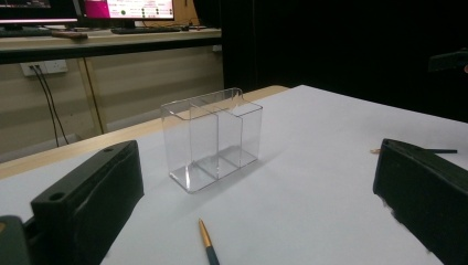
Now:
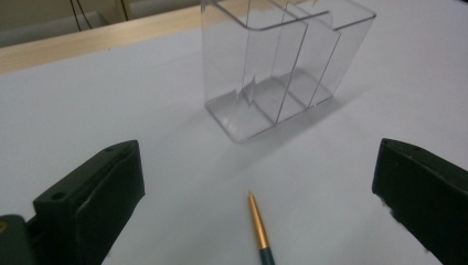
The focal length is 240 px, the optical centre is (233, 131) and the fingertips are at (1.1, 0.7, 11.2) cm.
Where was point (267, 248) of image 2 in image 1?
[210, 247]
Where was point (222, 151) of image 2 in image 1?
[181, 200]
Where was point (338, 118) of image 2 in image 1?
[262, 171]
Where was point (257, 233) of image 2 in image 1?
[204, 239]
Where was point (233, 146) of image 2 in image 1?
[189, 196]
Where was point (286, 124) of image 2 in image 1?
[226, 178]
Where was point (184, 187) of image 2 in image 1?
[155, 223]
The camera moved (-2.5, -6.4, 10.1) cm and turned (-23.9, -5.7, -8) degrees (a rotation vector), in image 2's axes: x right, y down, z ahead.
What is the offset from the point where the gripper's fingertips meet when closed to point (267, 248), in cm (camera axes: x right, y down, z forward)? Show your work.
In image 1: (210, 247)
Lens distortion: small
With the camera's turn undone = (210, 247) rotated by (23.9, 5.7, 8) degrees = (228, 137)
Parallax in y = 137 − 248 = -111 px
Pixels from centre = 137 − 131 = 6 px
Depth = (focal length × move down − pixels from centre × move ahead) / parallax = (240 × (-6.4) − 6 × 10.1) / (-111) = (-1536 − 60.6) / (-111) = -1596.6 / (-111) = 14.4 cm
Right of the camera = (x − centre x) × depth / focal length = (267 − 233) × 14.4 / 240 = 2.0 cm
Down from the camera = (y − centre y) × depth / focal length = (248 − 131) × 14.4 / 240 = 7.0 cm
From the fingertips = (right, down, depth) − fingertips = (2.0, 7.0, 14.4) − (1.1, 0.7, 11.2) = (0.9, 6.3, 3.2) cm
If I closed now, would that point be between the fingertips? no
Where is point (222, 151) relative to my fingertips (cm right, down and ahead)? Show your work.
In image 1: (181, 200)
Lens distortion: small
With the camera's turn undone = (181, 200) rotated by (23.9, 5.7, 8) degrees = (205, 92)
Parallax in y = 92 − 151 = -59 px
Pixels from centre = 92 − 131 = -39 px
Depth = (focal length × move down − pixels from centre × move ahead) / parallax = (240 × (-6.4) − (-39) × 10.1) / (-59) = (-1536 − (-393.9)) / (-59) = -1142.1 / (-59) = 19.4 cm
Right of the camera = (x − centre x) × depth / focal length = (222 − 233) × 19.4 / 240 = -0.9 cm
Down from the camera = (y − centre y) × depth / focal length = (151 − 131) × 19.4 / 240 = 1.6 cm
From the fingertips = (right, down, depth) − fingertips = (-0.9, 1.6, 19.4) − (1.1, 0.7, 11.2) = (-2.0, 0.9, 8.2) cm
If I closed now, would that point be between the fingertips? no
